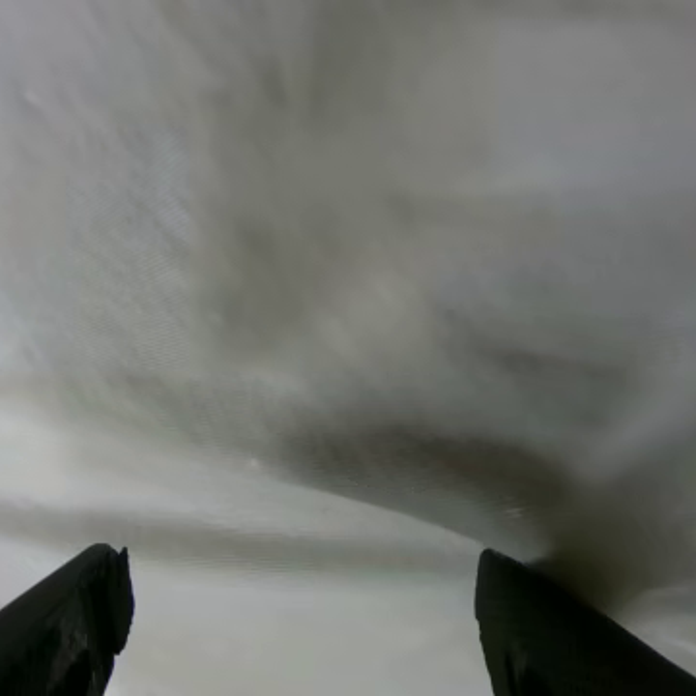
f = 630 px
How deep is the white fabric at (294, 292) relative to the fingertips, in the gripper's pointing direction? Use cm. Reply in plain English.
Along the tool axis, the white fabric at (294, 292) sits beyond the tool tip by 0.9 centimeters.
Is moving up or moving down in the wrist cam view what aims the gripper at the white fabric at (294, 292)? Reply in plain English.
Judging by the wrist camera, the tool tip reaches alignment with the white fabric at (294, 292) by moving up.
